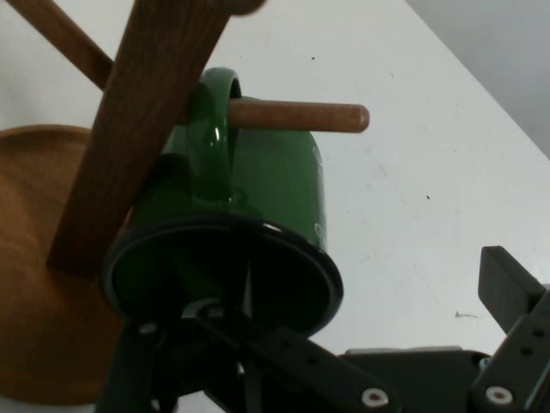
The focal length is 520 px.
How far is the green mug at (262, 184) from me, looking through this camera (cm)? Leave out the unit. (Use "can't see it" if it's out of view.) 17
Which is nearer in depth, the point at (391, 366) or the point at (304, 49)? point at (391, 366)
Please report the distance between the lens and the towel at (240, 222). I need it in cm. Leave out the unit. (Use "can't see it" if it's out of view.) can't see it
